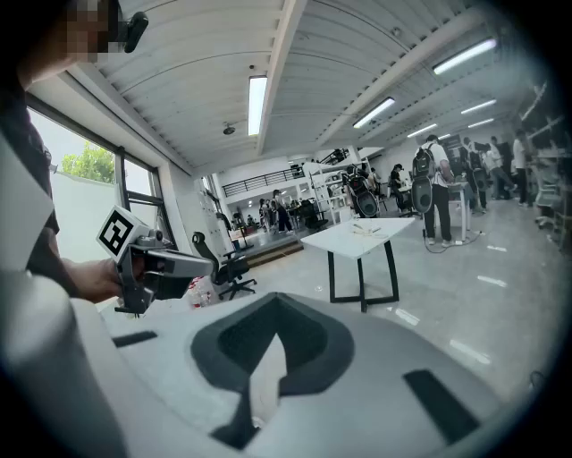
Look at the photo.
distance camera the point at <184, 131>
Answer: About 1.690 m from the camera.
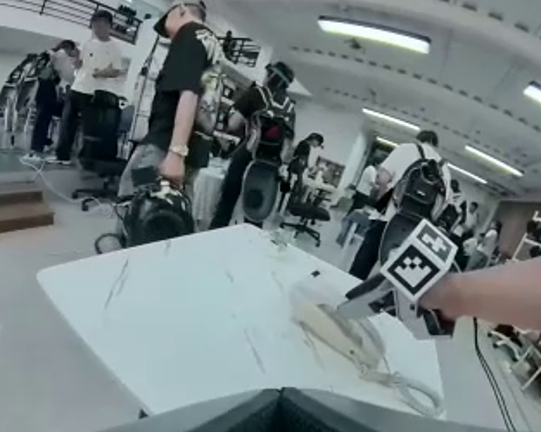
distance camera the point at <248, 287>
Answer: About 0.544 m from the camera.
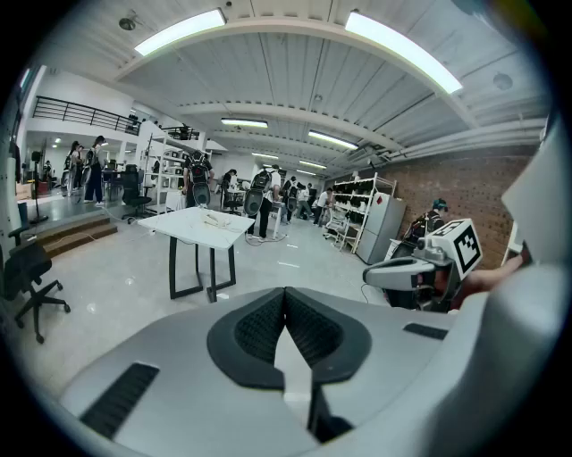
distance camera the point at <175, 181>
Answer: About 4.703 m from the camera.
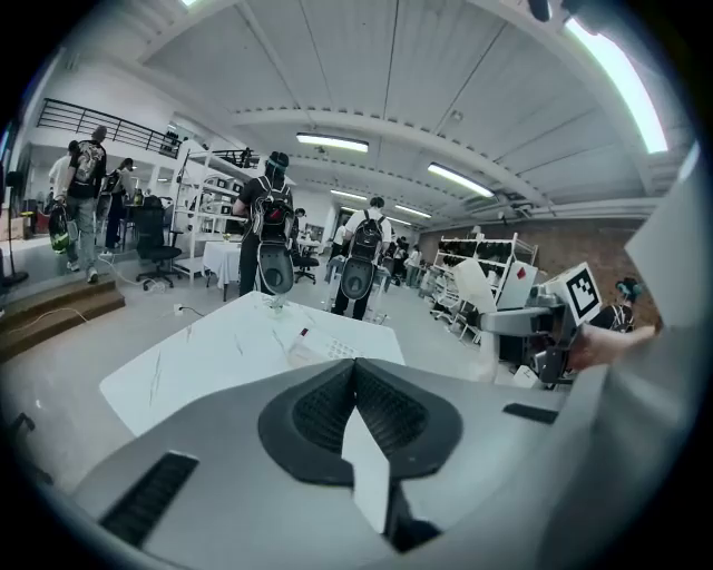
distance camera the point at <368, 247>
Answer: About 1.654 m from the camera.
